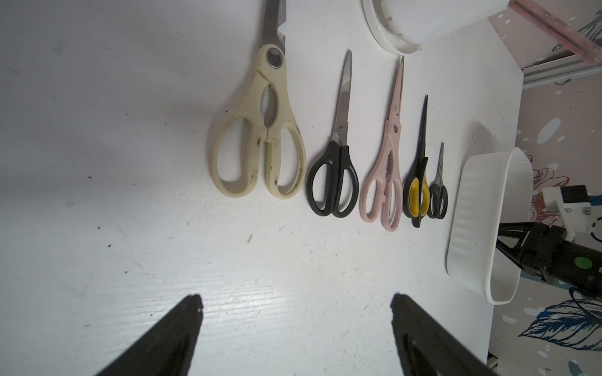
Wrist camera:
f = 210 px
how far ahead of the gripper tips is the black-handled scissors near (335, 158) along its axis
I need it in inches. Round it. 6
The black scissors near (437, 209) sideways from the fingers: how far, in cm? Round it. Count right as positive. 23
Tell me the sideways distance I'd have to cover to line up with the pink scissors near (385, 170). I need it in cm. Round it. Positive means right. 11
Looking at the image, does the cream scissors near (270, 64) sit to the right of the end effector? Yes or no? No
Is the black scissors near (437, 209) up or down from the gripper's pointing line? down
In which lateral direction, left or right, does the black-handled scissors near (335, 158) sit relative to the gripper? right
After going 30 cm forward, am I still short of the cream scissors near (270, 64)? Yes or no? No
